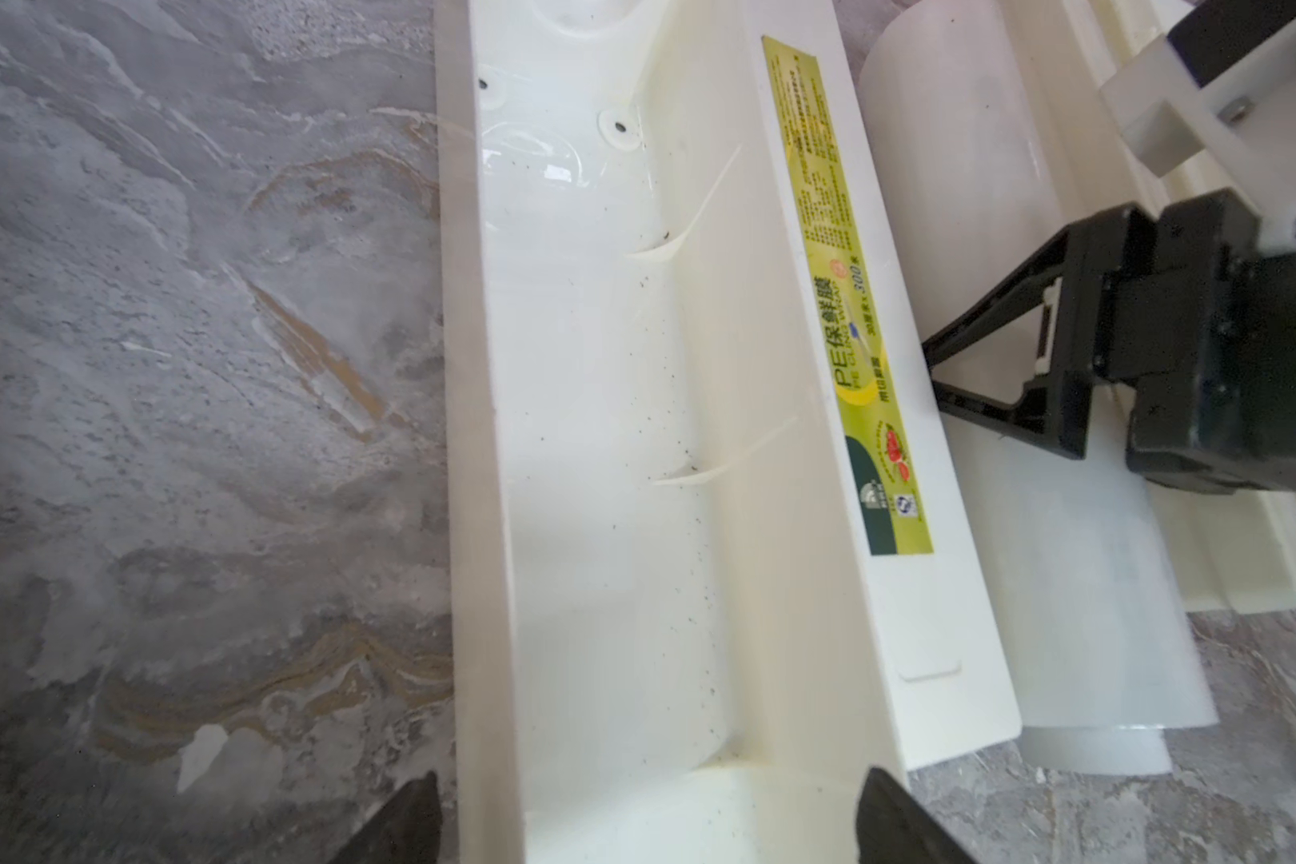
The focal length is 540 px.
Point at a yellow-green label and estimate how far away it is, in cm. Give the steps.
Location: (849, 314)
Edges: (782, 44), (903, 554)
Size in pixels = √((903 − 782)² + (554 − 44)²) = 524 px
True size ≈ 18.7 cm
Depth = focal length × true size ÷ size in pixels = 540 × 18.7 ÷ 524 = 19.3 cm
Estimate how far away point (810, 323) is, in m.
0.17
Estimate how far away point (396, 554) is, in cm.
14.3
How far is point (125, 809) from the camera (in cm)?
11.0
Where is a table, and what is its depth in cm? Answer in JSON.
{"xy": [141, 331], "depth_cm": 13.3}
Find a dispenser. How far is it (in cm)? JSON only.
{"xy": [606, 539], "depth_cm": 16.7}
